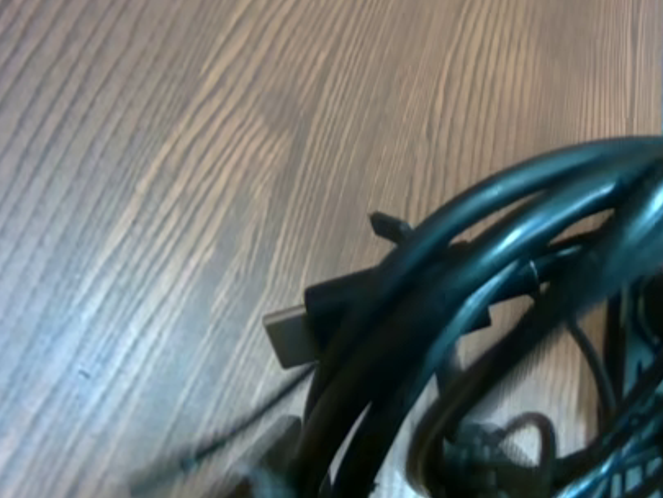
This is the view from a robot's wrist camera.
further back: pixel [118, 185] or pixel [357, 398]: pixel [118, 185]
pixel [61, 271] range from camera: 0.304m
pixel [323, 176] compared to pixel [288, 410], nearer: pixel [288, 410]
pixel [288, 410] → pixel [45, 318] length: 0.139m
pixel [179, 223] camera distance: 0.333m
